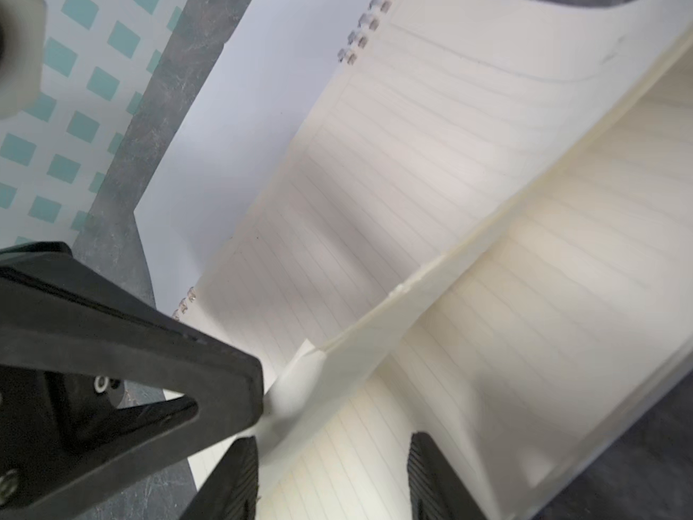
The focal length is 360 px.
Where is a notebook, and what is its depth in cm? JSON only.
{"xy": [550, 188], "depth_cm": 12.2}
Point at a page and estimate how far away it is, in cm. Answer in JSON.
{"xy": [646, 248], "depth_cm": 10.3}
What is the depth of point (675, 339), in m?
0.095
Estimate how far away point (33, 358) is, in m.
0.086
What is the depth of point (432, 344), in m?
0.136
